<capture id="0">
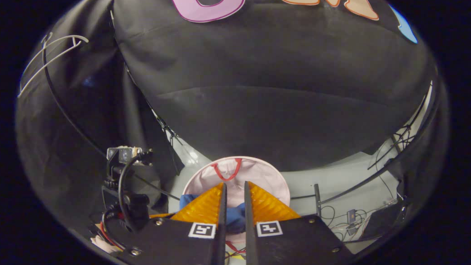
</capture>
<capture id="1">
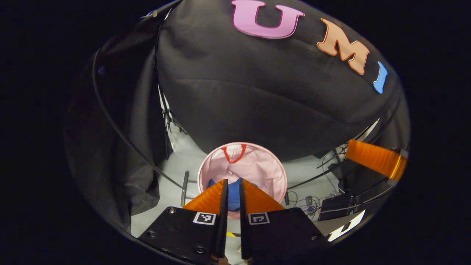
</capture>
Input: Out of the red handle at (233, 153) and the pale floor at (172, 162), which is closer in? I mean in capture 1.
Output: the red handle
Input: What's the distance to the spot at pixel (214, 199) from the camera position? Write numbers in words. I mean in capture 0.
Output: four inches
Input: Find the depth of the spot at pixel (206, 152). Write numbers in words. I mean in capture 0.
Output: thirty-five inches
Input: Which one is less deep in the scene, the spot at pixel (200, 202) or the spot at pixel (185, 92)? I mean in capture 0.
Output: the spot at pixel (200, 202)
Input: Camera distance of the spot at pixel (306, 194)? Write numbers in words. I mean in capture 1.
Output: twenty-seven inches
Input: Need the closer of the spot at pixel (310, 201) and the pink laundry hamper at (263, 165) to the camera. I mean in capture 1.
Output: the pink laundry hamper at (263, 165)
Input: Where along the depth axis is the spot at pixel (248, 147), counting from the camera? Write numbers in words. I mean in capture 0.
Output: thirty inches
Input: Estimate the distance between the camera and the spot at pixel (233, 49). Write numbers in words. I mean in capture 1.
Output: fourteen inches
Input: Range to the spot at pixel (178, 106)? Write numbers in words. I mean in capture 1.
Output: twenty-two inches
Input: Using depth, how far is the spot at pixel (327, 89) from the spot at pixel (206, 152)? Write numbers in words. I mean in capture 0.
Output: thirty inches
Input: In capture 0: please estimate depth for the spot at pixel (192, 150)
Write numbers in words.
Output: forty-four inches
